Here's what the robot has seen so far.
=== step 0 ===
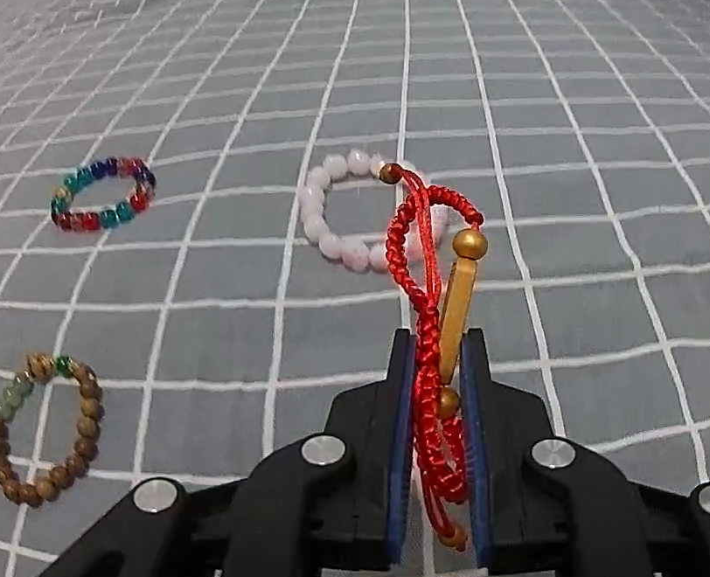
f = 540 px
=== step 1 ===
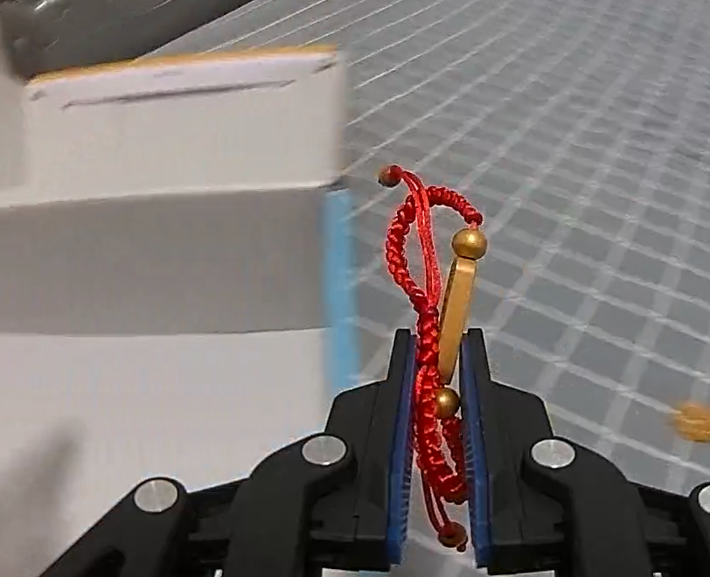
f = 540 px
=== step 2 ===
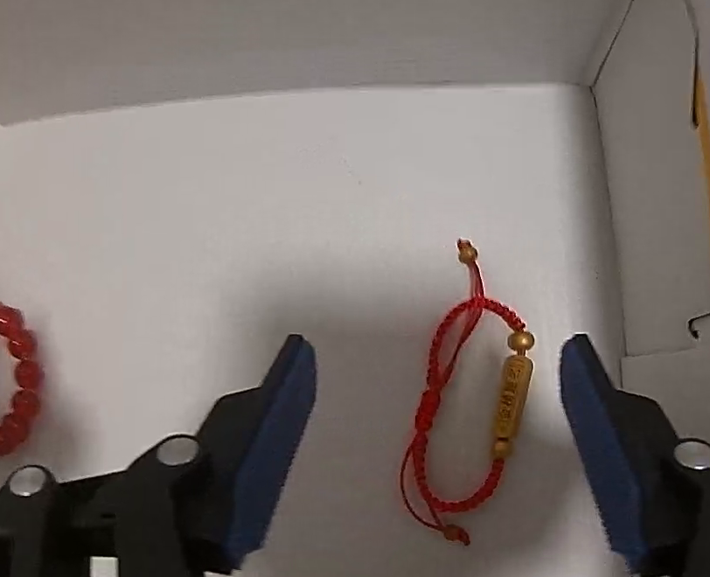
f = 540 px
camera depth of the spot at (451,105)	207 millimetres
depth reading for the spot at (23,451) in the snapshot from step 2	209 millimetres
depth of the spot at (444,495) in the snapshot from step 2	181 millimetres
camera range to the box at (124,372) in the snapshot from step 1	343 millimetres
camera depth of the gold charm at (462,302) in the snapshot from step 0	117 millimetres
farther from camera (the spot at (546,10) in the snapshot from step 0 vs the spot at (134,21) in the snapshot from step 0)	the spot at (134,21) in the snapshot from step 0
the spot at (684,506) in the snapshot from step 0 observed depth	62 millimetres
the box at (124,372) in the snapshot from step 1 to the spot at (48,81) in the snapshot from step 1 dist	333 millimetres
